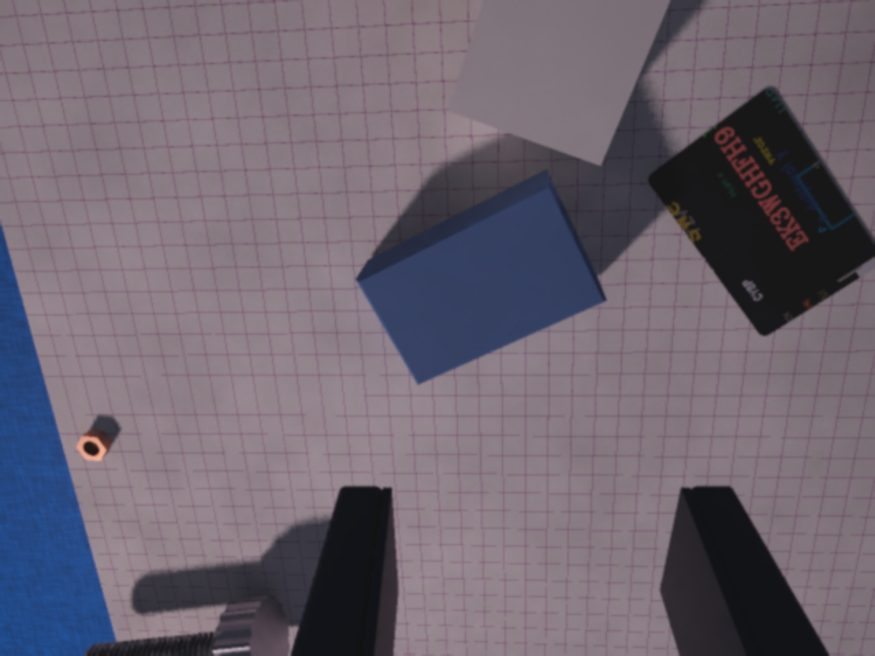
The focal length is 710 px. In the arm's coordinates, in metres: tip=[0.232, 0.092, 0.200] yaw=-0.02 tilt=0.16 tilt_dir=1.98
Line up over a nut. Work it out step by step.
Nut: pixel (90, 448)
Going straight down, the gripper lands at: (515, 224)
Gap right in the picture ≈ -0.203 m
Gap up in the picture ≈ -0.121 m
Picture right, in the arm's axes = (cos(yaw), sin(yaw)) = (cos(-0.02), sin(-0.02)) = (1.000, -0.020)
Picture up, in the arm's axes = (-sin(yaw), cos(yaw)) = (0.020, 1.000)
Move = gap right × picture right + gap up × picture up = -0.203 × (1.000, -0.020) + (-0.121) × (0.020, 1.000) = (-0.205, -0.117) m
New position = tip + move = (0.232, 0.092) + (-0.205, -0.117) = (0.027, -0.025) m
Distance to move = √((-0.205)² + (-0.117)²) = 0.236 m
Lined up to begin with (within 0.02 m)? 0.236 ≥ 0.02, so no
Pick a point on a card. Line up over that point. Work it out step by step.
Card: pixel (764, 213)
Going straight down, the gripper lands at: (515, 224)
Gap right in the picture ≈ 0.097 m
Gap up in the picture ≈ -0.002 m
Picture right, in the arm's axes = (cos(yaw), sin(yaw)) = (cos(-0.02), sin(-0.02)) = (1.000, -0.020)
Picture up, in the arm's axes = (-sin(yaw), cos(yaw)) = (0.020, 1.000)
Move = gap right × picture right + gap up × picture up = 0.097 × (1.000, -0.020) + (-0.002) × (0.020, 1.000) = (0.097, -0.004) m
New position = tip + move = (0.232, 0.092) + (0.097, -0.004) = (0.329, 0.088) m
Distance to move = √(0.097² + (-0.004)²) = 0.097 m
Lined up to begin with (within 0.02 m)? 0.097 ≥ 0.02, so no
